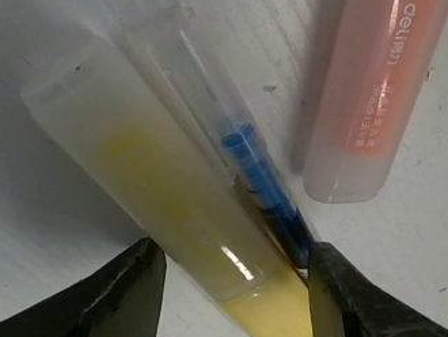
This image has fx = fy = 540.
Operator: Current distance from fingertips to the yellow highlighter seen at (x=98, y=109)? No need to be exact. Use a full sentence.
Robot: The gap from the gripper tips to the yellow highlighter seen at (x=98, y=109) is around 0.06 metres.
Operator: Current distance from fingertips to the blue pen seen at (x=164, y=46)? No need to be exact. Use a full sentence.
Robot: The gap from the gripper tips to the blue pen seen at (x=164, y=46) is around 0.06 metres.
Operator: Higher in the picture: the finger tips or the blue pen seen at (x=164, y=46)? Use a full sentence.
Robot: The blue pen seen at (x=164, y=46) is higher in the picture.
